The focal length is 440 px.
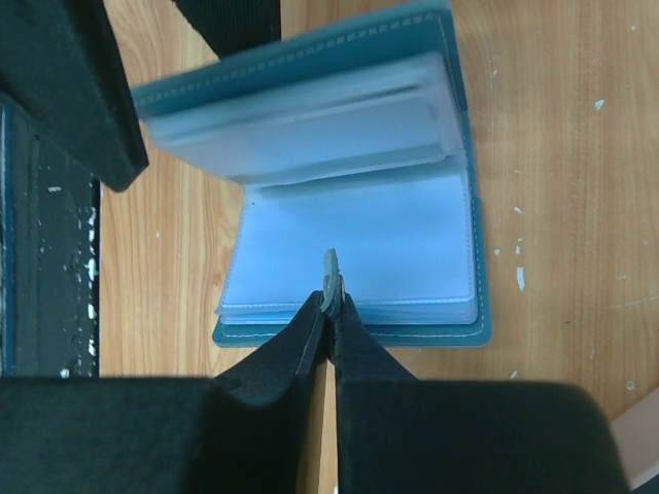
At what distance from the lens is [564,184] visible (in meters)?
0.162

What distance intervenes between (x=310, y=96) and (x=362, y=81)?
15 mm

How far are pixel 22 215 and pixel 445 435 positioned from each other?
29.6 cm

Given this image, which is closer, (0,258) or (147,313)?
(147,313)

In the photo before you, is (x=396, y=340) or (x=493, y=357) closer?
(x=396, y=340)

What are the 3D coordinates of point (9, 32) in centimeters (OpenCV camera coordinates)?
(-6.1, -4.1, 8.7)

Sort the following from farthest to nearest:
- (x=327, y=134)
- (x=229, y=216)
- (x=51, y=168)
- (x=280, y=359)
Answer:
(x=51, y=168) → (x=229, y=216) → (x=327, y=134) → (x=280, y=359)

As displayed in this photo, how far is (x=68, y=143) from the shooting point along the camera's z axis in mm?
100

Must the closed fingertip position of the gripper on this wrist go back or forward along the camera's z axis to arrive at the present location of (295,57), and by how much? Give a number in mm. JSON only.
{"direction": "back", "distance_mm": 34}

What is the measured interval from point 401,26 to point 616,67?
10.1cm

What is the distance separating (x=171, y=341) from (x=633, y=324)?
205 mm

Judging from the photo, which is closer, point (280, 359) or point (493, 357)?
point (280, 359)

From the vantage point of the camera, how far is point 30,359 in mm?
262

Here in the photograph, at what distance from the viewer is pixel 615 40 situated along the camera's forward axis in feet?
0.508

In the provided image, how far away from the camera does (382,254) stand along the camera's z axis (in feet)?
0.525

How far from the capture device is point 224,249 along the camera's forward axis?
21.5 cm

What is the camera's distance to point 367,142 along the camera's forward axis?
13.8cm

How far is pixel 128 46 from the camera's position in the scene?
0.232m

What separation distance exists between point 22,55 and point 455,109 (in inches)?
4.13

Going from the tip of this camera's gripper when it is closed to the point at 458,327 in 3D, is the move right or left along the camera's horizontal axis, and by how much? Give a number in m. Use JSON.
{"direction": "right", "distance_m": 0.042}

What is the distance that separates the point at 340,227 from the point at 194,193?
0.290 feet

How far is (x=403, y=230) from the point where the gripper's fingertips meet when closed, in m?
0.039

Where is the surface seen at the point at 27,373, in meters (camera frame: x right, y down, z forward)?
(-0.175, 0.073, 0.263)

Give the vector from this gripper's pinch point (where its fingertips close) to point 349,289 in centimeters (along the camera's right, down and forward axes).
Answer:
(0.6, -0.4, 0.8)

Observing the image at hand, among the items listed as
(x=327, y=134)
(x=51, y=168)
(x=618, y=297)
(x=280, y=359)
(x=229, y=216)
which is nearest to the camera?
(x=280, y=359)

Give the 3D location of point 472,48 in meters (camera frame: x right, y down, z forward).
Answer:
(0.057, -0.079, 0.173)

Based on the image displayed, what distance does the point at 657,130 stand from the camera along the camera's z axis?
0.151 meters
